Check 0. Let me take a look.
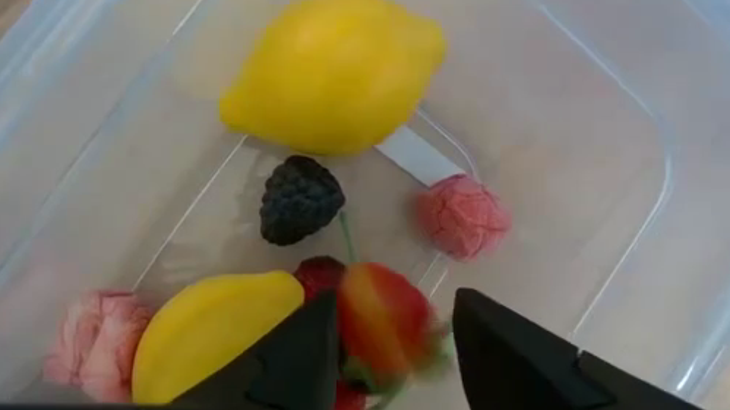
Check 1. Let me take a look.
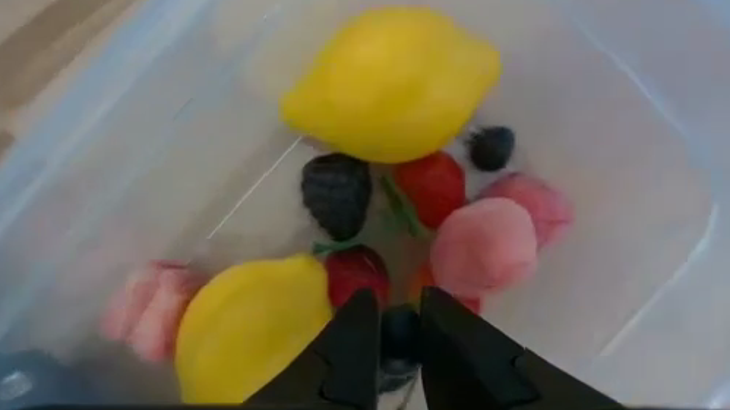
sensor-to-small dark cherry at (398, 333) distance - 9cm
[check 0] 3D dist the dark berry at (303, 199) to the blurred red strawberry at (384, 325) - 5cm
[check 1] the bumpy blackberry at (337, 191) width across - 2cm
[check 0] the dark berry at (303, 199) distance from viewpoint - 14cm
